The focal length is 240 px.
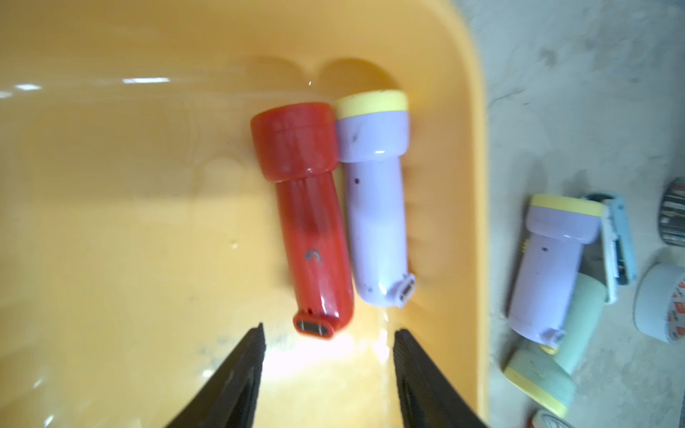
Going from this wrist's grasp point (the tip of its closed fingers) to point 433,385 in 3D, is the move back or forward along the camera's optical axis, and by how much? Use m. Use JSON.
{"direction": "back", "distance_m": 0.030}

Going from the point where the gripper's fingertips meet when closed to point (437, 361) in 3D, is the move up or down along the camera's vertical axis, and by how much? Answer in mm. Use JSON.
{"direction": "down", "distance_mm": 45}

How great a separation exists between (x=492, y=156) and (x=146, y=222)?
0.254 m

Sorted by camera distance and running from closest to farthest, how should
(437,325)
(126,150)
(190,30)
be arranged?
(190,30) < (126,150) < (437,325)

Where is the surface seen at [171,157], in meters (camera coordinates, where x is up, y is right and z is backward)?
(0.027, -0.089, -0.133)

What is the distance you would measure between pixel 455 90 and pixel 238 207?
132 mm

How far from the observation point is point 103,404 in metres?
0.136

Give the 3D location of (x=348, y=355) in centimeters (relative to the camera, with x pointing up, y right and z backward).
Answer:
(-10.4, 1.2, -18.0)

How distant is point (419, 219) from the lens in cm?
15.5

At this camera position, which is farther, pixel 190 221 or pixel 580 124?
pixel 580 124

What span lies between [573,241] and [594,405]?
25.1 centimetres

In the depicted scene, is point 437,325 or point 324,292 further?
point 437,325

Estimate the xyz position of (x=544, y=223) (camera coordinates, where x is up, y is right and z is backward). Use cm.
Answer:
(-1.3, 18.6, -21.0)

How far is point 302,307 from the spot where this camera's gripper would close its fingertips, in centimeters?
4.6

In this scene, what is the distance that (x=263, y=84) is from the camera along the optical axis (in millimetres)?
142

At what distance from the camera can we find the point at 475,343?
0.434ft

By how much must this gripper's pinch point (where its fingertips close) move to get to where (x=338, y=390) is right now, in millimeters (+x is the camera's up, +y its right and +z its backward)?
(-78, 4, -86)

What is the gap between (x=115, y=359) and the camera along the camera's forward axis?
0.443ft

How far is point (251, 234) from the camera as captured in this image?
150 millimetres

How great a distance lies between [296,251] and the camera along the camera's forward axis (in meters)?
0.131

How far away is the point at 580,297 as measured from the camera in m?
0.229

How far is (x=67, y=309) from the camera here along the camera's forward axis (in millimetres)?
126

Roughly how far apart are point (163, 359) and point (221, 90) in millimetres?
152

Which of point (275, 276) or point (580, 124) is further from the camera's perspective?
point (580, 124)

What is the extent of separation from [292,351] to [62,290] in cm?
13.1

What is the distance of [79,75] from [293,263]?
0.450 ft

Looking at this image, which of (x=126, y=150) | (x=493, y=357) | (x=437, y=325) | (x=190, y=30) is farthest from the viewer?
(x=493, y=357)
